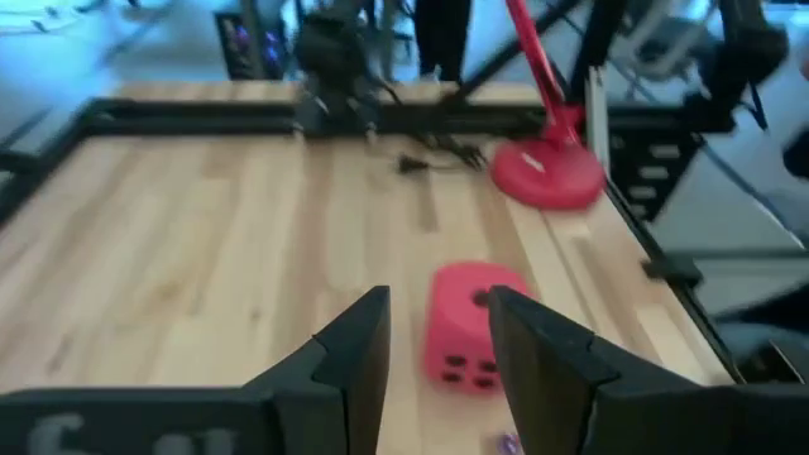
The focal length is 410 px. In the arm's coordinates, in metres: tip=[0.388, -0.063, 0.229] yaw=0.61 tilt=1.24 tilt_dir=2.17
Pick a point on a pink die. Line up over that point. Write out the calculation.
Pink die: at (459, 353)
Where the gripper would land: below the image
Gap right in the image ~ 0.032 m
Gap up in the image ~ 0.101 m
Image right, in the arm's axes = (cos(yaw), sin(yaw)) = (cos(0.61), sin(0.61)) = (0.820, 0.573)
Image up, in the arm's axes = (-sin(yaw), cos(yaw)) = (-0.573, 0.820)
Move = gap right * image right + gap up * image up = 0.032 * (0.820, 0.573) + 0.101 * (-0.573, 0.820) = (-0.032, 0.101) m
Goal = tip + move = (0.388, -0.063) + (-0.032, 0.101) = (0.356, 0.038) m
Length of the move = sqrt((-0.032)**2 + 0.101**2) = 0.106 m
Lined up already (within 0.02 m)? 0.106 >= 0.02, so no
